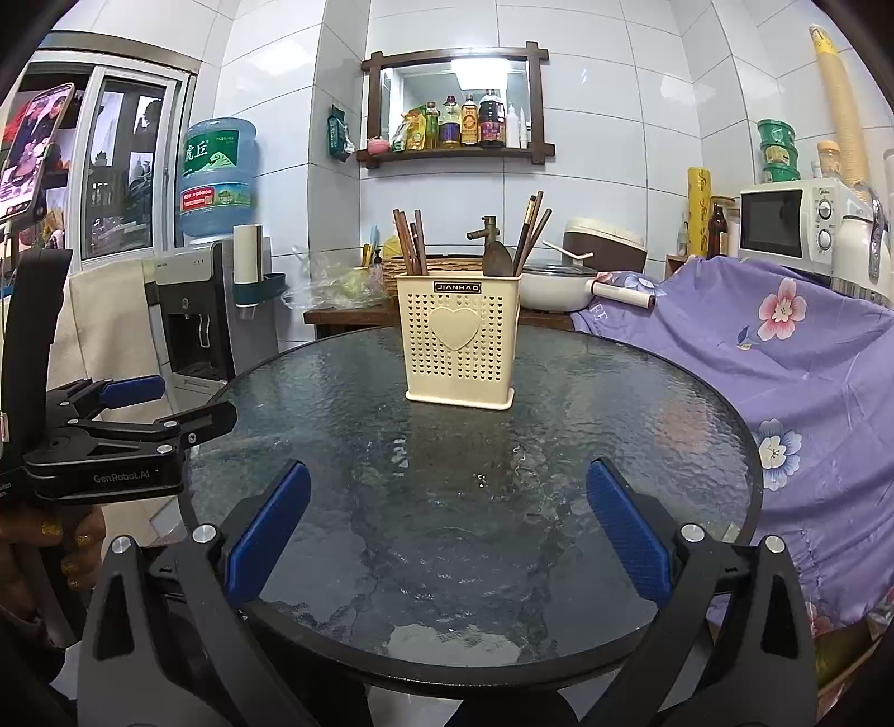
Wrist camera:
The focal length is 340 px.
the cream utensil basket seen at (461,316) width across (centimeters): 13.3
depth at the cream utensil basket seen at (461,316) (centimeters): 37.8
